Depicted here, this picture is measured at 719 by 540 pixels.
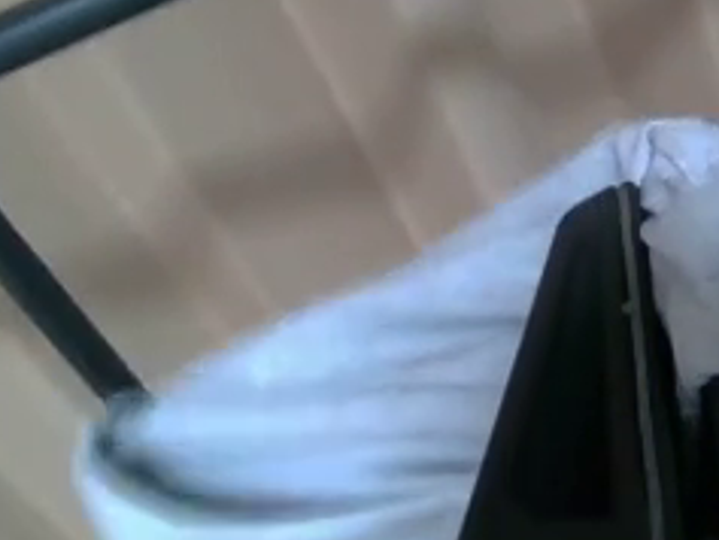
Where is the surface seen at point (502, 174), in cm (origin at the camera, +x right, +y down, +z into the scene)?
(10.0, -6.7, 68.5)

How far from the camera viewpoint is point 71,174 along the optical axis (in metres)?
0.645

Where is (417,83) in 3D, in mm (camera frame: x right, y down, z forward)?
(39, -120, 639)

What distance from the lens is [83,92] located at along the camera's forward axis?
2.035ft

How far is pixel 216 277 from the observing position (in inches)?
27.40

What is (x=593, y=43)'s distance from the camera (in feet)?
2.103

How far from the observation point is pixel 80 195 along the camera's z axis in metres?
0.653

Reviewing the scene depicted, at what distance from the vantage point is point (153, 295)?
2.284 feet

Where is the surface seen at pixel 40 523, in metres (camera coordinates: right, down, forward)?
(-0.229, 0.188, 0.802)

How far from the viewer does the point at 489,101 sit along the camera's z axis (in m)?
0.660

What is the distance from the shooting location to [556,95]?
661 millimetres

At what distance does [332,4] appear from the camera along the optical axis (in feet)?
1.984
